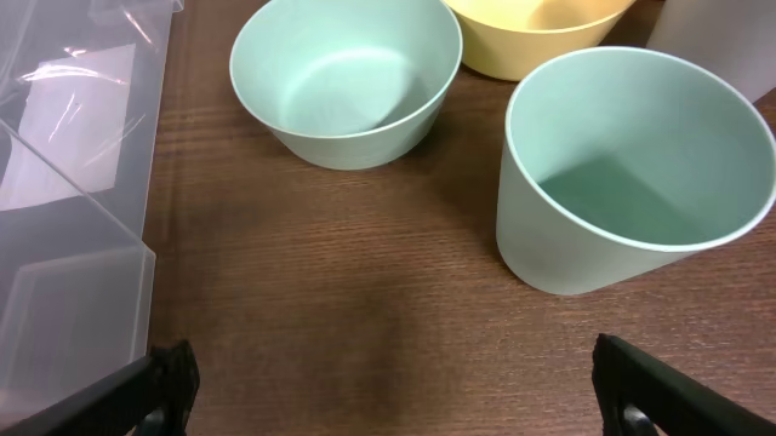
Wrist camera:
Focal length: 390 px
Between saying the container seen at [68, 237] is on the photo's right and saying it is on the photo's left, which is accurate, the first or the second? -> The second.
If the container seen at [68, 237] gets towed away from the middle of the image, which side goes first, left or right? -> Left.
